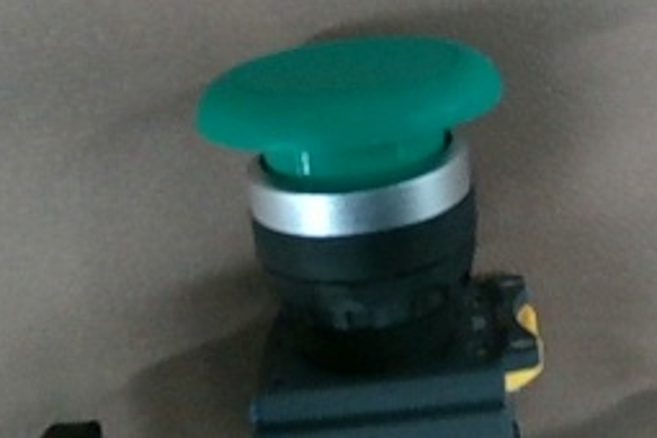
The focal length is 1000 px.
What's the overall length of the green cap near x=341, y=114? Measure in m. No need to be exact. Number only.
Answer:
0.04
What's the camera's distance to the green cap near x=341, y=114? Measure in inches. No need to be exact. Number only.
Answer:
5
